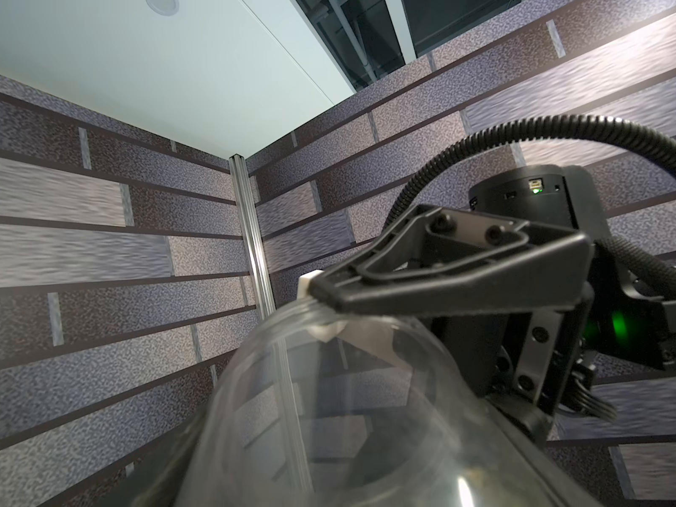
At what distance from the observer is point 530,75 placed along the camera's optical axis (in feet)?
1.70

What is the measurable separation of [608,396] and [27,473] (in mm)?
838

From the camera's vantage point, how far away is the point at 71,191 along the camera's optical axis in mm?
463

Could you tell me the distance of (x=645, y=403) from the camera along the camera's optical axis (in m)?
0.46

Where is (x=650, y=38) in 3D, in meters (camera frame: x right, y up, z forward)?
(0.506, 0.326, 0.453)

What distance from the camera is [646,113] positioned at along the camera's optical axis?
45.5 cm

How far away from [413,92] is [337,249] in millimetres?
362

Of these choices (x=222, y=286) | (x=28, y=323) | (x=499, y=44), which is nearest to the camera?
(x=28, y=323)

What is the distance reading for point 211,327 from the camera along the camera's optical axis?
0.62 meters

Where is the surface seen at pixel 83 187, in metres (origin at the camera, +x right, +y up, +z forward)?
(-0.426, 0.103, 0.480)

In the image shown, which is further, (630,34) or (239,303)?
(239,303)

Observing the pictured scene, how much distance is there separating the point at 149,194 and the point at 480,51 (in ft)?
2.32

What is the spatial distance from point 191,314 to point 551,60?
32.18 inches

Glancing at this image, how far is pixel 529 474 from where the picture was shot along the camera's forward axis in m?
0.06

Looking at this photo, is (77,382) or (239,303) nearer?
(77,382)

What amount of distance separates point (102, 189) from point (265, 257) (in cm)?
36.6

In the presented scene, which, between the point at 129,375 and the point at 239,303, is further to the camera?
the point at 239,303

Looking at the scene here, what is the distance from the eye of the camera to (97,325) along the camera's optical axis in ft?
1.46

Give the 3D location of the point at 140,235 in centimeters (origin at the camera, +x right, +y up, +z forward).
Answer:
(-37.3, 3.1, 54.0)

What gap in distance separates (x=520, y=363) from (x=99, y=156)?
675 mm

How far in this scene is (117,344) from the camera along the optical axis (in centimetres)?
46.1

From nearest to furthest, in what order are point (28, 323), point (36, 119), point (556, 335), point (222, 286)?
point (556, 335) → point (28, 323) → point (36, 119) → point (222, 286)

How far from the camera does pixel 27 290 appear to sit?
387 mm
